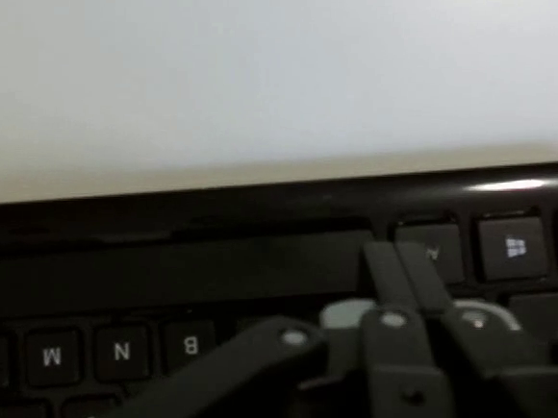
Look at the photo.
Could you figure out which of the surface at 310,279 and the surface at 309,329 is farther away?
surface at 310,279
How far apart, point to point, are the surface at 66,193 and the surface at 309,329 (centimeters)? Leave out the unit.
11.4
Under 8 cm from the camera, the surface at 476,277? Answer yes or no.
No.
